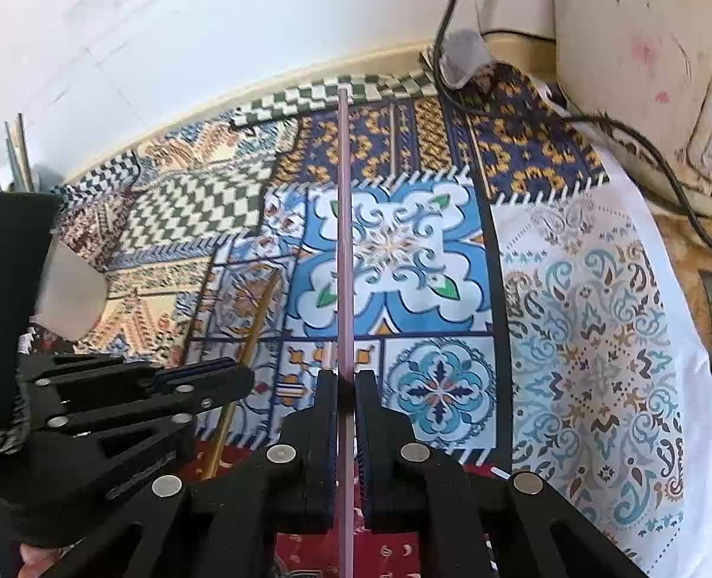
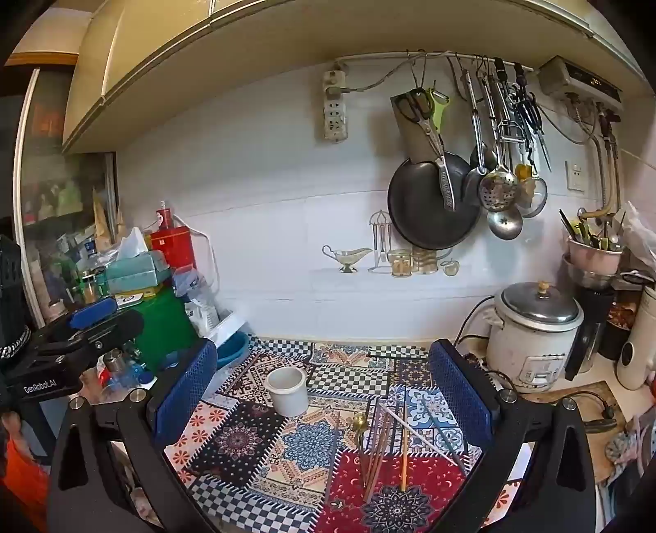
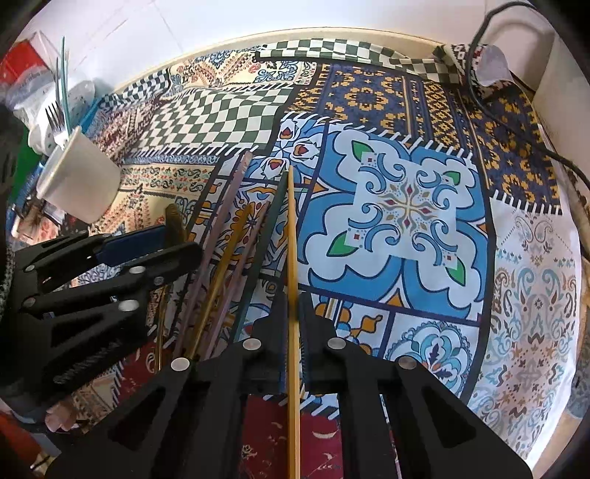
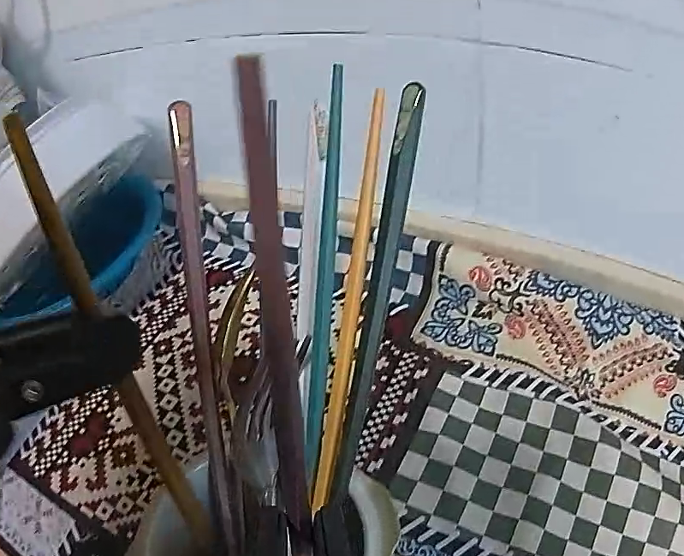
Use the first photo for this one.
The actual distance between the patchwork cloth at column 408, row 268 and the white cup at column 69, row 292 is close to 30.8 cm.
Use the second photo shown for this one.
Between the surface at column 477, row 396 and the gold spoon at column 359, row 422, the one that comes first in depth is the surface at column 477, row 396.
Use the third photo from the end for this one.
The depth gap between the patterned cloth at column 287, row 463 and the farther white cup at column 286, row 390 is 9.9 cm.
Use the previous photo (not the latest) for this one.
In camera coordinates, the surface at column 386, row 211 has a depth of 13.4 cm.
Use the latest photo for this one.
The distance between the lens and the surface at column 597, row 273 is 31.5 cm.
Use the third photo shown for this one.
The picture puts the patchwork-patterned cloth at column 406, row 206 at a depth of 13.3 cm.
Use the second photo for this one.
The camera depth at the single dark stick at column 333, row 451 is 40.4 cm.
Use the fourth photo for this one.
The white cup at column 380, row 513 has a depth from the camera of 16.5 cm.
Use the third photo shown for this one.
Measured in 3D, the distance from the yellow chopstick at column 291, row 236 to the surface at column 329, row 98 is 15.3 cm.
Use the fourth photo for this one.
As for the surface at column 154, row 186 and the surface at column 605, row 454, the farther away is the surface at column 154, row 186.
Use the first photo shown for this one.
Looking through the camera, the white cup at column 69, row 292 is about 26.8 cm away.
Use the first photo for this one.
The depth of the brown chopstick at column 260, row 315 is 24.7 cm.
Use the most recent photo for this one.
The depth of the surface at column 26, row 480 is 28.3 cm.
